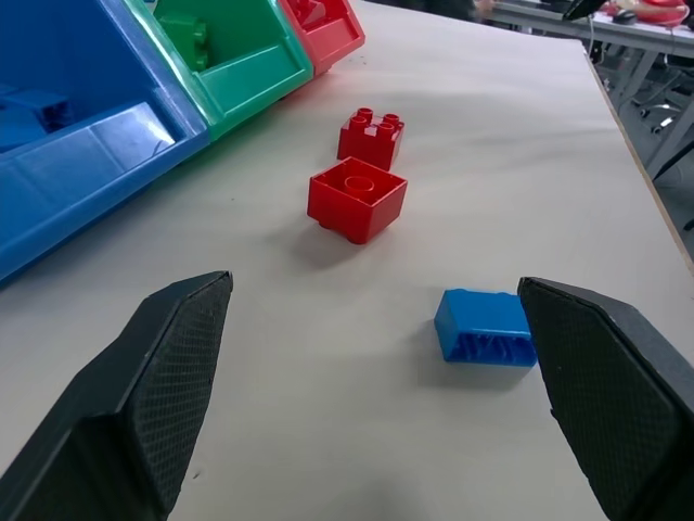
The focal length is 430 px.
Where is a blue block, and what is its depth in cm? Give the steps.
Pixel: (483, 328)
Edges: (484, 363), (489, 293)
Size in pixels = √((489 - 484)² + (363 - 293)²) = 70 px
Physical size ≈ 2.4 cm
Distance = focal length × physical size / size in pixels = 430 × 2.4 / 70 = 14.7 cm
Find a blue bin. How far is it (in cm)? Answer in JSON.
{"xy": [100, 119], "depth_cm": 15.0}
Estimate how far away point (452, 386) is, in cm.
13.8
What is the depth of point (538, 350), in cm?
9.4
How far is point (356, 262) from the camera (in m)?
0.182
